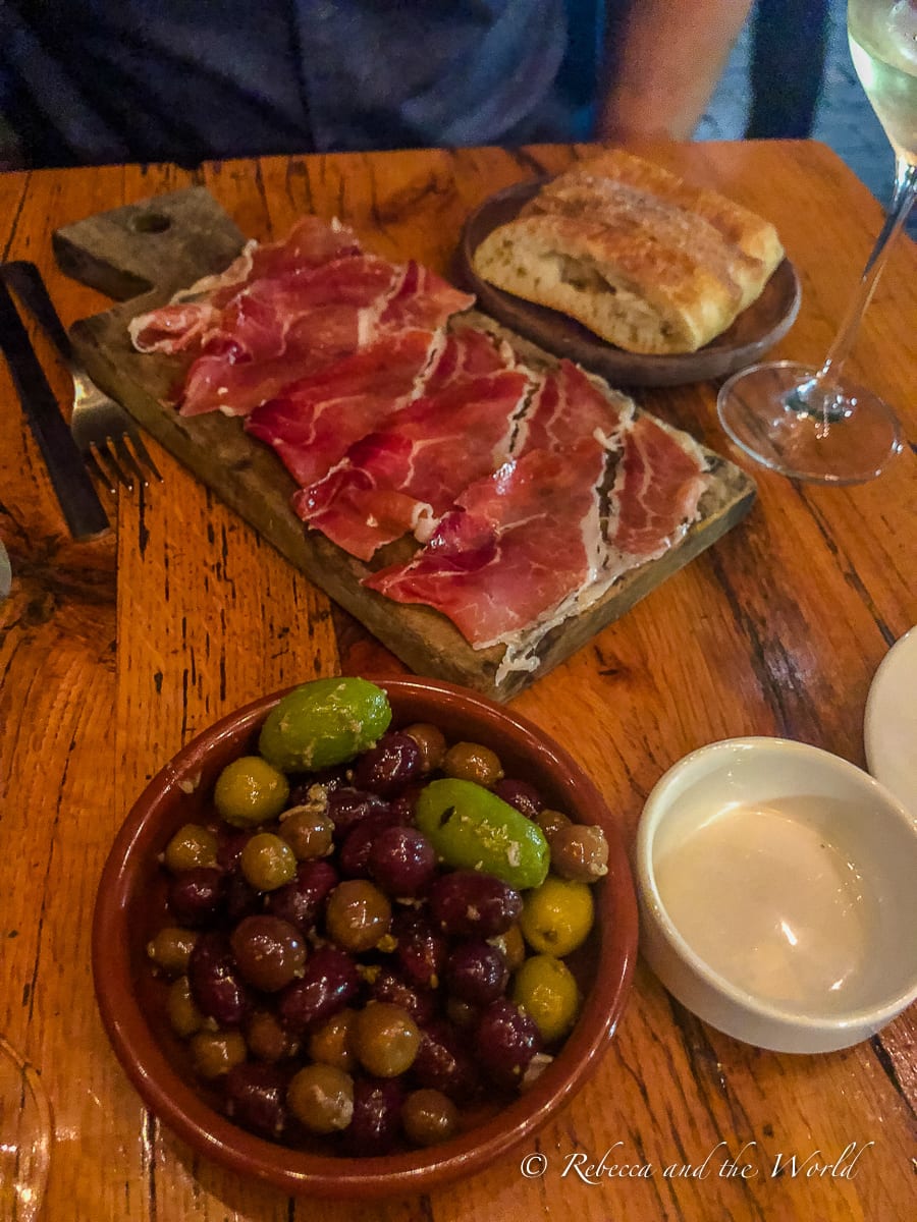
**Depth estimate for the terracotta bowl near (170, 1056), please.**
Around 34.0 centimetres.

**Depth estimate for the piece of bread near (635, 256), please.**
Around 55.6 centimetres.

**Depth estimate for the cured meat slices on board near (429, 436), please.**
Around 50.9 centimetres.

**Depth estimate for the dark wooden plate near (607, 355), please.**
Around 55.6 centimetres.

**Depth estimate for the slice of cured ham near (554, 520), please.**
Around 48.3 centimetres.

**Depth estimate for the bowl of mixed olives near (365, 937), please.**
Around 34.4 centimetres.

